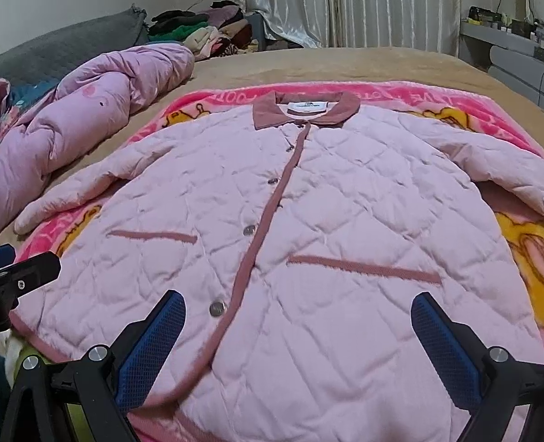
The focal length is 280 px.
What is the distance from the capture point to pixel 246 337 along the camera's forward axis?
0.658 ft

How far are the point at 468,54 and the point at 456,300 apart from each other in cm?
309.0

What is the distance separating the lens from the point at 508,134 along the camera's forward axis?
1.346ft

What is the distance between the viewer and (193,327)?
218 millimetres

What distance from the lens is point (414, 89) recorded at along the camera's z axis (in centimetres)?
64.6

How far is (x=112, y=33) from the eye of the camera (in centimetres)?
136.8

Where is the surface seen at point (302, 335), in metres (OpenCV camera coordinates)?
(0.021, 0.084, 0.193)

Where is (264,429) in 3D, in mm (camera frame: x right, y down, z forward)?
(-9, 136, 145)

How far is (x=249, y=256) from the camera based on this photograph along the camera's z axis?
0.270m

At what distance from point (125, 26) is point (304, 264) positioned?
2.211 meters

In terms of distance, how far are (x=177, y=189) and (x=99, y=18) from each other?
1.991 m

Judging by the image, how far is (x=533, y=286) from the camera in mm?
196

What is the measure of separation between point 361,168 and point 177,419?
364 mm

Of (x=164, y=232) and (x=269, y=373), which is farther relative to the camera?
(x=164, y=232)

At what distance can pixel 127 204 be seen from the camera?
1.287 feet

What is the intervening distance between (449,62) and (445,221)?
1.334 m

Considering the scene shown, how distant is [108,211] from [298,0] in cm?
268.1

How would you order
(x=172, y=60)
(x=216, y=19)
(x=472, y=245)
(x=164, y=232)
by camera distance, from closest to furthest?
(x=472, y=245) → (x=164, y=232) → (x=172, y=60) → (x=216, y=19)

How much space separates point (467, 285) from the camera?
0.202 metres

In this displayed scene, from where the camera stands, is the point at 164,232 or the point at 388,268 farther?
the point at 164,232

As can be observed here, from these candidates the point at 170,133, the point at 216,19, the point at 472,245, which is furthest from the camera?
the point at 216,19

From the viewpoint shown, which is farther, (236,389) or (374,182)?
(374,182)

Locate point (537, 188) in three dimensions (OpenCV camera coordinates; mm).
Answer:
(358, -43, 249)
